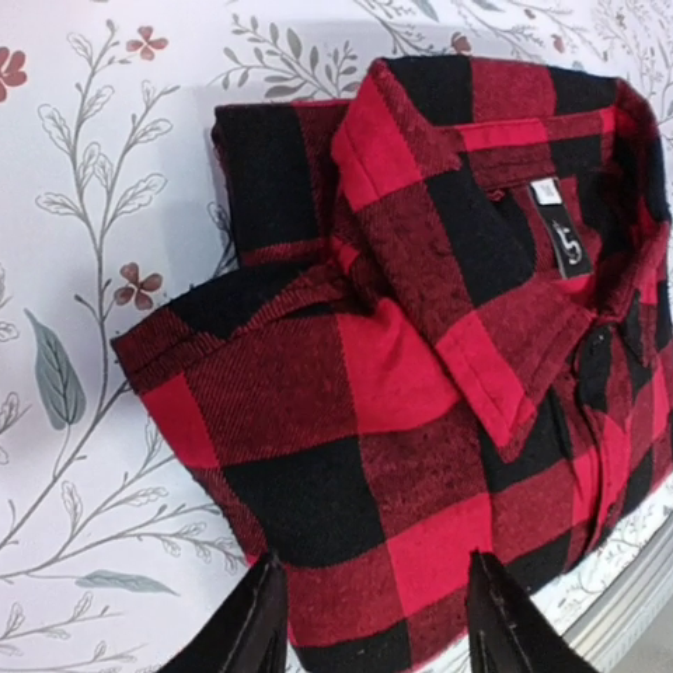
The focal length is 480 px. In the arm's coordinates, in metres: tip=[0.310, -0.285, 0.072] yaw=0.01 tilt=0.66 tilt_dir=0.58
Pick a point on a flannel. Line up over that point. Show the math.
Flannel: at (397, 396)
Going straight down, the gripper lands at: (311, 512)
Offset right in the picture ≈ 0.020 m
Offset up in the picture ≈ 0.033 m
Picture right, in the arm's axes = (cos(yaw), sin(yaw)) = (cos(0.01), sin(0.01)) = (1.000, 0.010)
Picture up, in the arm's axes = (-sin(yaw), cos(yaw)) = (-0.010, 1.000)
Move = offset right * picture right + offset up * picture up = 0.020 * (1.000, 0.010) + 0.033 * (-0.010, 1.000) = (0.020, 0.033) m
Target = tip + move = (0.310, -0.285) + (0.020, 0.033) = (0.330, -0.252) m
Distance to move = sqrt(0.020^2 + 0.033^2) = 0.039 m
Already lined up (within 0.02 m)? 0.039 >= 0.02, so no
